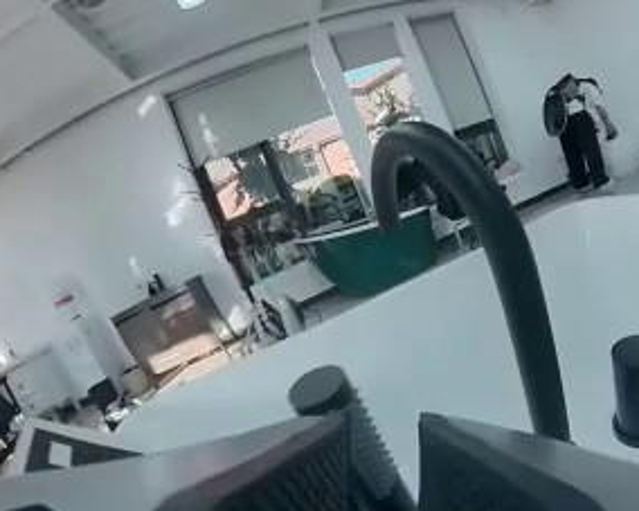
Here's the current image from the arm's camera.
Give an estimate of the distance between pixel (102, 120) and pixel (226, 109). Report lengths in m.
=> 1.3 m
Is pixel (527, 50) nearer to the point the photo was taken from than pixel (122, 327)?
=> No
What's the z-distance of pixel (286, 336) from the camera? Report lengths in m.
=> 2.4 m
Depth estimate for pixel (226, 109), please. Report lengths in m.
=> 3.4 m
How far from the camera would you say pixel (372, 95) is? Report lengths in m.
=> 3.5 m
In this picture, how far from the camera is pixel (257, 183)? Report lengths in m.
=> 3.6 m
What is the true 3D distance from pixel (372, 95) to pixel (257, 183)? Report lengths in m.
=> 1.6 m
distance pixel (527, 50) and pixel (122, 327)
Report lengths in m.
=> 5.5 m
